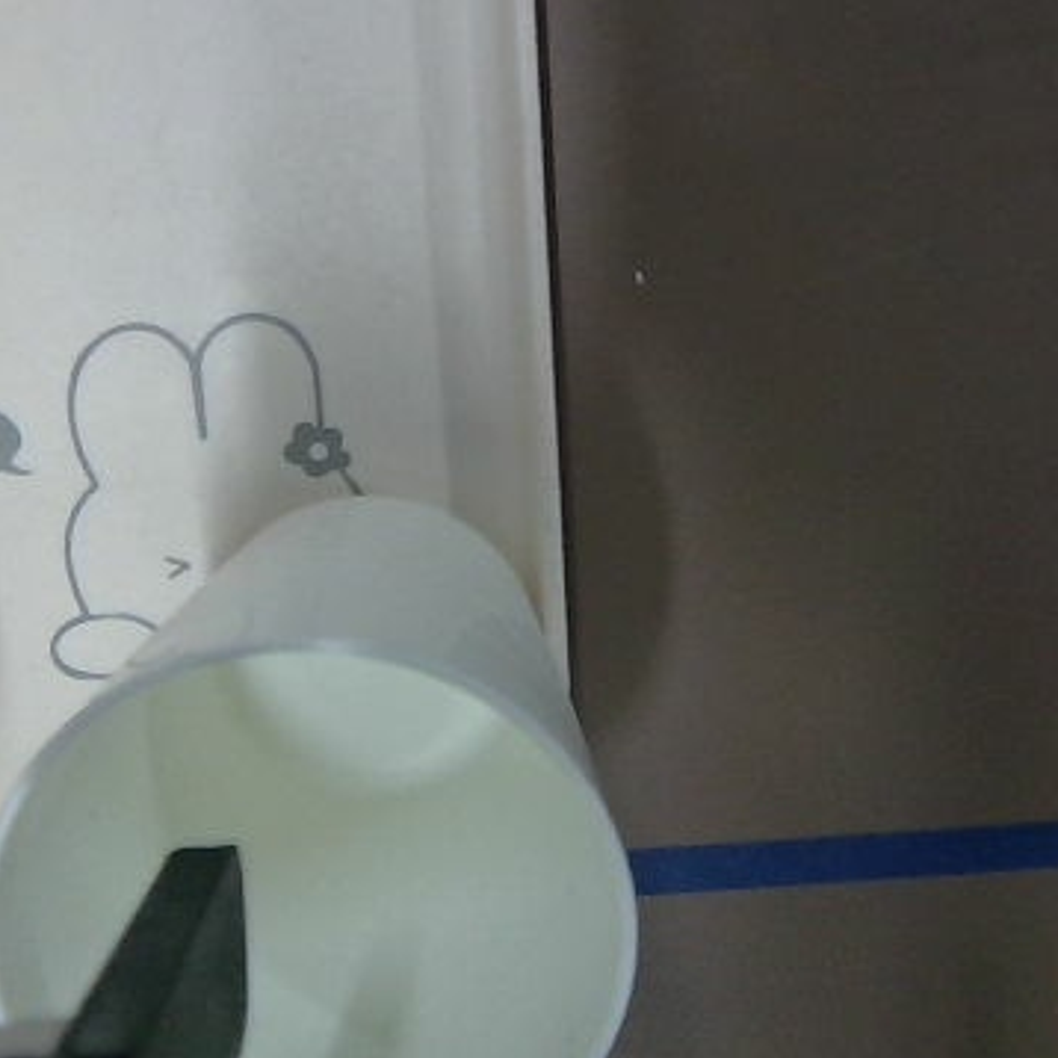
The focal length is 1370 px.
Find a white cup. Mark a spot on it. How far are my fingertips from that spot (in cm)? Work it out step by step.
Where the fingertips would meet: at (675, 872), depth ≈ 16.0 cm
White cup: at (347, 713), depth ≈ 24.0 cm
Forward = object depth - fingertip depth = 24.0 - 16.0 = 8.0 cm
Right of the fingertips ≈ -5.1 cm
Down from the fingertips ≈ 0.1 cm
Total distance = √(forward² + right² + down²) = √(8.0² + (-5.1)² + 0.1²) = 9.5 cm
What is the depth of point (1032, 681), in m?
0.249
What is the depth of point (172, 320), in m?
0.223
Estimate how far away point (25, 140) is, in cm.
21.5
